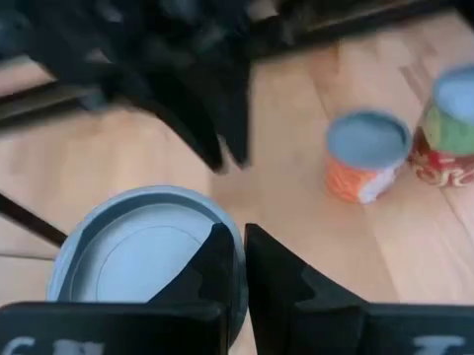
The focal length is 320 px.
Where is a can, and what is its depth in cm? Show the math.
Location: (367, 134)
Endpoints: (367, 202), (370, 111)
Span in pixels = sqrt((370 - 367)^2 + (202 - 111)^2) = 91 px
Real span: about 7.9 cm
Depth = focal length * real span / span in pixels = 320 * 7.9 / 91 = 27.8 cm
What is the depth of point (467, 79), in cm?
23.0
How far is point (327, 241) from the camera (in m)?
0.276
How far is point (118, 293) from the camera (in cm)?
11.1
